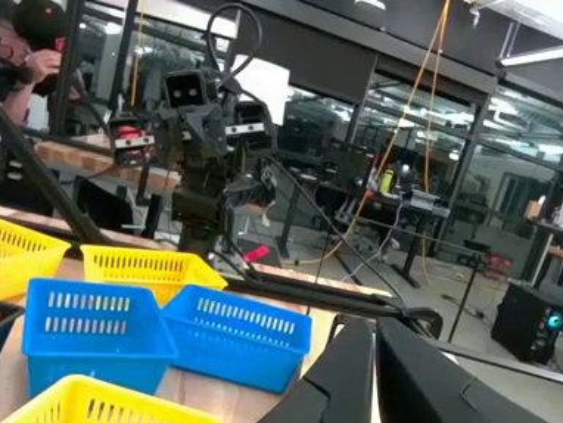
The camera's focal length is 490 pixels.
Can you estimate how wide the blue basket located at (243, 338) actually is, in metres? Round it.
0.13
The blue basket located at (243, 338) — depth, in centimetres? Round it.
46
